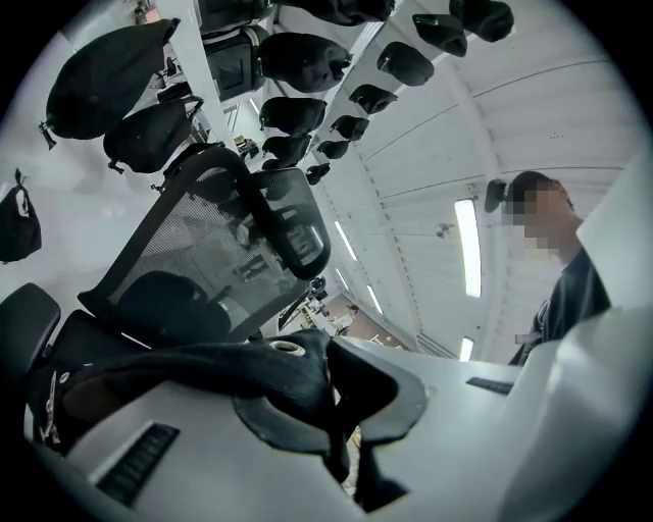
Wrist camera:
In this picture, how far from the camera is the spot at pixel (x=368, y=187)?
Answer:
2.61 meters
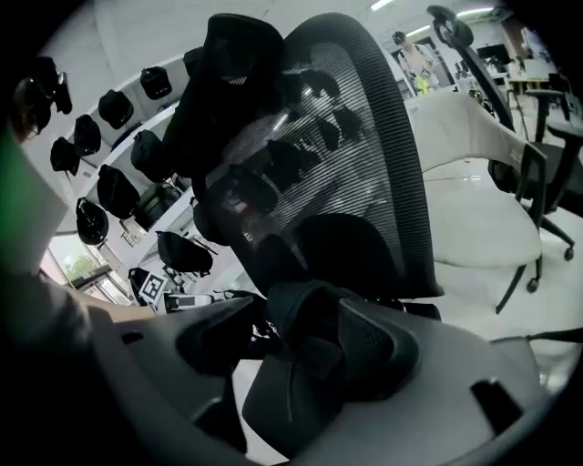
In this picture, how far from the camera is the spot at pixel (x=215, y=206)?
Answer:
0.36 meters
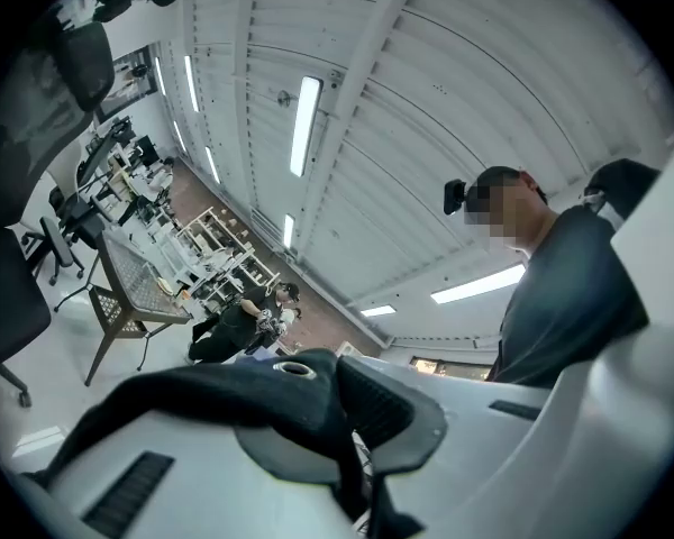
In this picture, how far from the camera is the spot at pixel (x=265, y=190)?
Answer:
3.66 meters
